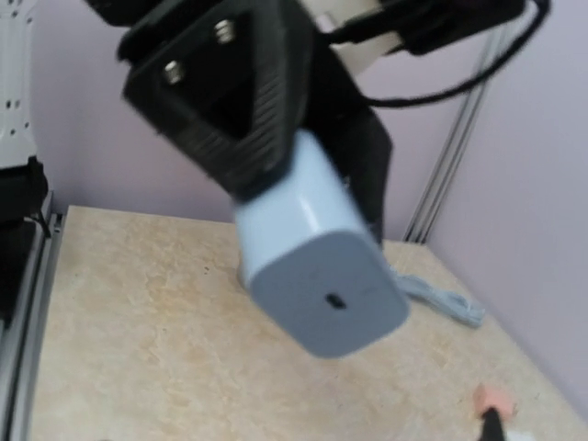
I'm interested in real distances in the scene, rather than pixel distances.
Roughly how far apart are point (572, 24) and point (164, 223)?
76.3 cm

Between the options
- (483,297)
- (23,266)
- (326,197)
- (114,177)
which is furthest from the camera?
(483,297)

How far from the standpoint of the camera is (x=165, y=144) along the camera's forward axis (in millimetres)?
760

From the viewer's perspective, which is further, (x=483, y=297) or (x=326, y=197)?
(x=483, y=297)

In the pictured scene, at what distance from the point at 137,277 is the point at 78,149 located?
0.261 meters

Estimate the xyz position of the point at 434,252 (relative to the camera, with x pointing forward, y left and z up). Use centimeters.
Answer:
(98.1, -31.1, -6.8)

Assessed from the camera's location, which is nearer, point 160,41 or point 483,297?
point 160,41

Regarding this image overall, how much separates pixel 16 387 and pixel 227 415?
8.22 inches

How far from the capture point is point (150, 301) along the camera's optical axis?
1.863 feet

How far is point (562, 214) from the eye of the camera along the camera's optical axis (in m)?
0.695

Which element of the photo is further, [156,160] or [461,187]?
[461,187]

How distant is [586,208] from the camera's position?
656 mm

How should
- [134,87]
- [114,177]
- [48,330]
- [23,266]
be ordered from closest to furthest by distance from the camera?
[134,87]
[48,330]
[23,266]
[114,177]

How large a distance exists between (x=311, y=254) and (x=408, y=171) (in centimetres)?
89.9

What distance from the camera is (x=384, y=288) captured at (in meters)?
0.100

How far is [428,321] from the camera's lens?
28.14 inches

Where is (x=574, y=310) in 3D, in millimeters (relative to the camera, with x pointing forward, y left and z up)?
(655, -443, -140)

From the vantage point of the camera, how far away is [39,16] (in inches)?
23.43

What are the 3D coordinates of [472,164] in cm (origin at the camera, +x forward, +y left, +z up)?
(89.8, -36.7, 11.2)

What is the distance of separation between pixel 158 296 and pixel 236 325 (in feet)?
0.350

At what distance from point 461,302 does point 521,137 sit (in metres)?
0.317

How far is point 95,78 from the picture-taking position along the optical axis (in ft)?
2.189

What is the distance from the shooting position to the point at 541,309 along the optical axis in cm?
71.4
